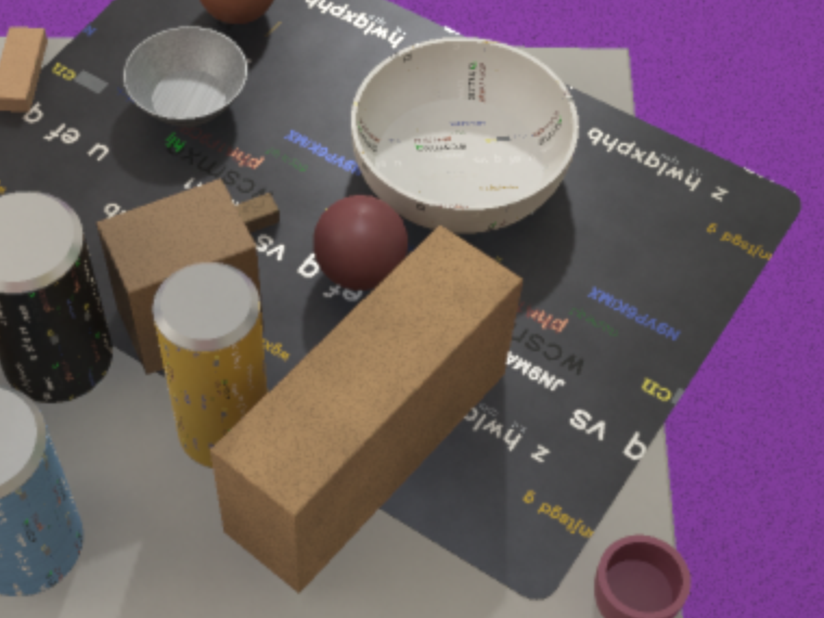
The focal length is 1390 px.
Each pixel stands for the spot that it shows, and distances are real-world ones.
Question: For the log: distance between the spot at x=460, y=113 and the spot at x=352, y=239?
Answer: Around 16.2 cm

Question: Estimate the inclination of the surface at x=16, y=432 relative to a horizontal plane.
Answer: Around 0°

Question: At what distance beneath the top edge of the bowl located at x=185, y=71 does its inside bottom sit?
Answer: Around 2.4 cm

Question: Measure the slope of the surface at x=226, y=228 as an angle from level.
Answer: Around 0°

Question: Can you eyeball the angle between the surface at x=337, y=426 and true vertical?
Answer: Around 90°

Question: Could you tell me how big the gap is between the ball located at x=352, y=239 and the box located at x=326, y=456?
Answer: Around 2.9 cm

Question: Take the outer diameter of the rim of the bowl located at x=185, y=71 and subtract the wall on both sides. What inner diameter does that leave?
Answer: Around 7.9 cm

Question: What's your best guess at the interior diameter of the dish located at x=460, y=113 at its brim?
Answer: Around 13.4 cm

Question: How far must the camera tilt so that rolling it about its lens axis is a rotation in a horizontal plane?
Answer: Around 34°

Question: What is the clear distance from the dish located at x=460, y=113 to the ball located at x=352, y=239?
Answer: Around 0.7 cm

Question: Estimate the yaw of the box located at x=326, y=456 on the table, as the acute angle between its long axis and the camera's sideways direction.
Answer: Around 51°

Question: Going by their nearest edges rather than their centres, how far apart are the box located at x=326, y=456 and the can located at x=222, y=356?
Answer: Around 1.6 cm

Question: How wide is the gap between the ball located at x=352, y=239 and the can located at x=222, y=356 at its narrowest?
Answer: Around 8.3 cm

